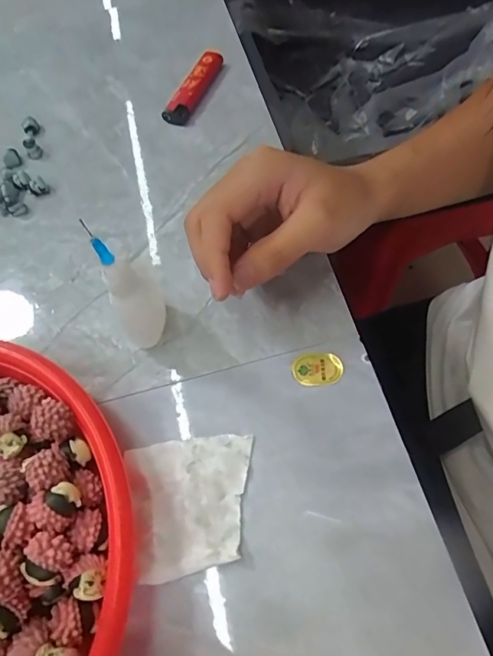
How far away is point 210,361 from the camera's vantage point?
26.6 cm

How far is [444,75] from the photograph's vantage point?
667 mm

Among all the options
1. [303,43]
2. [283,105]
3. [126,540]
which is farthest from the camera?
[303,43]

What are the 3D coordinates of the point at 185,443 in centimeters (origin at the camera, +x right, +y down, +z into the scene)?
(-3.3, 6.3, 24.6)

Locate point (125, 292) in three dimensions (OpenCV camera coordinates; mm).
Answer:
(-61, -18, 231)

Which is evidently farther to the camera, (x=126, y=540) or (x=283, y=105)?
(x=283, y=105)

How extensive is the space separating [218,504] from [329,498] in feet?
0.18

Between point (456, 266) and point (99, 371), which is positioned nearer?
point (99, 371)

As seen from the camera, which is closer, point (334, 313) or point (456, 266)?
point (334, 313)

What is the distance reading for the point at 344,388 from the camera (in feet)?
0.83

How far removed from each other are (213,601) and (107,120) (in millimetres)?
353

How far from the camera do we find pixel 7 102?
39.0cm

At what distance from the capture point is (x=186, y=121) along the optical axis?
0.36 meters

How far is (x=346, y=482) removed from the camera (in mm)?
231

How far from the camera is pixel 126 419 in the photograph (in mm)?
255

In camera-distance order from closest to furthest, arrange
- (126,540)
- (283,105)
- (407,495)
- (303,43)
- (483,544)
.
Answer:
(126,540) → (407,495) → (483,544) → (283,105) → (303,43)

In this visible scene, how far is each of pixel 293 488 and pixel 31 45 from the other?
1.565 ft

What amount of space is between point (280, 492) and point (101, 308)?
15.8 centimetres

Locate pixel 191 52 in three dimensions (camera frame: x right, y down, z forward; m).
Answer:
(-0.050, -0.254, 0.418)

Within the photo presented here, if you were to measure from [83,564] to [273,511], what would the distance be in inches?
3.61

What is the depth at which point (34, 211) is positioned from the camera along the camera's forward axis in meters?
0.33

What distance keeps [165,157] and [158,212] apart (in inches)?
2.19

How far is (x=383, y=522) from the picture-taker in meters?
0.22
